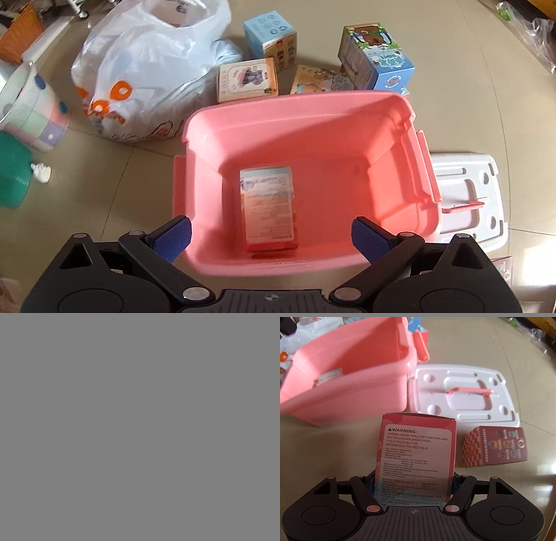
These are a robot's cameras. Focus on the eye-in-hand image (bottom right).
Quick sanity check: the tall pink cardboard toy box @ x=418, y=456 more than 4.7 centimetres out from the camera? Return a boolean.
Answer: True
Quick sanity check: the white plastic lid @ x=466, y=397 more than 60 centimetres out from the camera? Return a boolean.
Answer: False
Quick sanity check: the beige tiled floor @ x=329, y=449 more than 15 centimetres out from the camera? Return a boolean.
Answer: True
